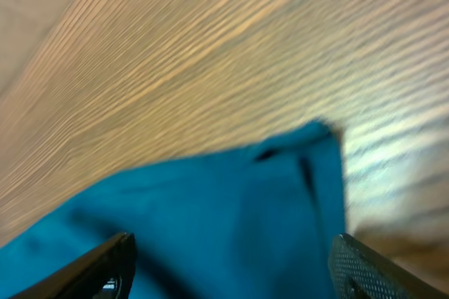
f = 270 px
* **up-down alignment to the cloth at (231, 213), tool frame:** 2.3 cm down
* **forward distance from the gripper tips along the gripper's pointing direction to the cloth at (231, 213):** 4.8 cm
